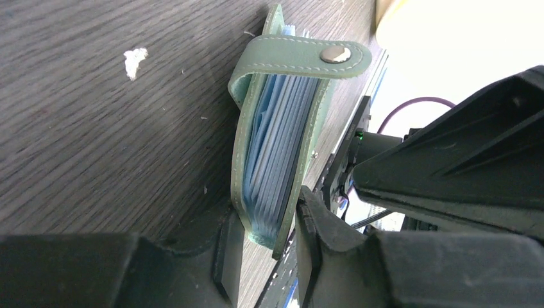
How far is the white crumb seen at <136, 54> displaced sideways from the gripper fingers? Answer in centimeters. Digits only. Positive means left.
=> +3.8
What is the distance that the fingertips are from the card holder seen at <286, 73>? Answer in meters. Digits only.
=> 0.070
